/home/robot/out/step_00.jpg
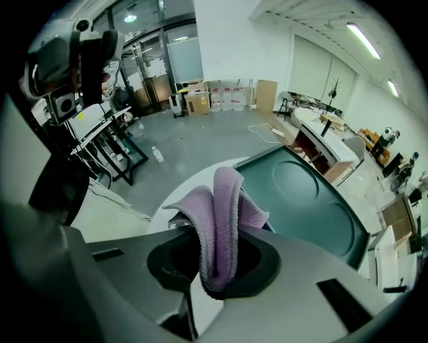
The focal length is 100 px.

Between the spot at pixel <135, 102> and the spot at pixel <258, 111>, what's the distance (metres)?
Looks like 4.01m.

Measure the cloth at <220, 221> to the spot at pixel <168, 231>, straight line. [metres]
About 0.04m.

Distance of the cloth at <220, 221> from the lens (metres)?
Estimated at 0.08m.

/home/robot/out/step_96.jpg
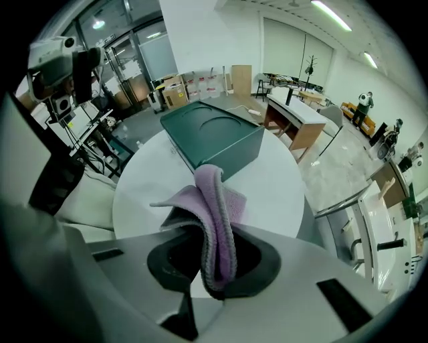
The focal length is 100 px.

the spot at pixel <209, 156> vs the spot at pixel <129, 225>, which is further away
My answer is the spot at pixel <129, 225>.

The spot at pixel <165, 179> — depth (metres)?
Somewhere near 0.23m.

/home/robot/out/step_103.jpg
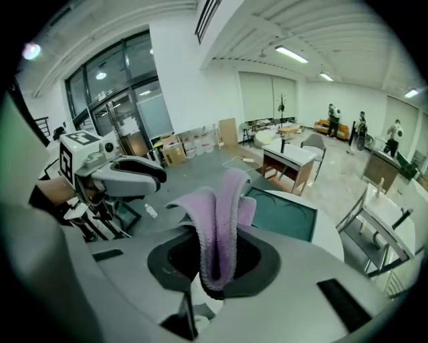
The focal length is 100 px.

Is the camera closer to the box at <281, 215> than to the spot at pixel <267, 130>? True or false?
True.

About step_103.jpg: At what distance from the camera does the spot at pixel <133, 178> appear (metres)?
It's roughly 0.11m from the lens.

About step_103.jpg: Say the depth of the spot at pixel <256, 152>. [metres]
Roughly 2.80m from the viewpoint.

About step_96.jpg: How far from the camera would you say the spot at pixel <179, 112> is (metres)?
0.27m, roughly.

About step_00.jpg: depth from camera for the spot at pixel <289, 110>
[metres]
It's about 2.43m away.

